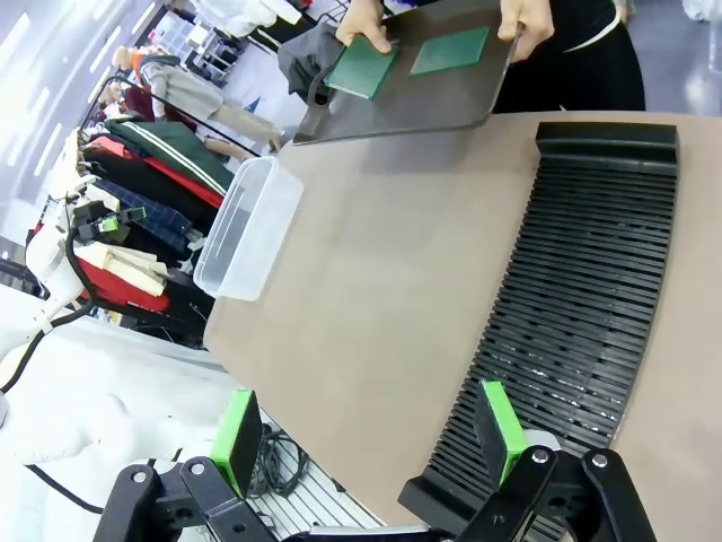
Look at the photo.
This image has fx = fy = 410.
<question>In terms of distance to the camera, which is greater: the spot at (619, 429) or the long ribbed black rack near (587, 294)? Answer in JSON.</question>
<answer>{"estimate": "long ribbed black rack near (587, 294)"}</answer>
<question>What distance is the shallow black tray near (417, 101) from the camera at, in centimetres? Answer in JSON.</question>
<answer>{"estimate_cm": 54.1}</answer>
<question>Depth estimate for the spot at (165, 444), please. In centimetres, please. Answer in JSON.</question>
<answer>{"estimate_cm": 84.4}</answer>
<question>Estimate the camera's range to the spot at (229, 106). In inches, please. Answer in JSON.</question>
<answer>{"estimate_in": 120.8}</answer>
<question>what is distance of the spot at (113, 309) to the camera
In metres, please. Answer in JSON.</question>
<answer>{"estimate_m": 1.966}</answer>
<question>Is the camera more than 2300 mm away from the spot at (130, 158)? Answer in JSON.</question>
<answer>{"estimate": false}</answer>
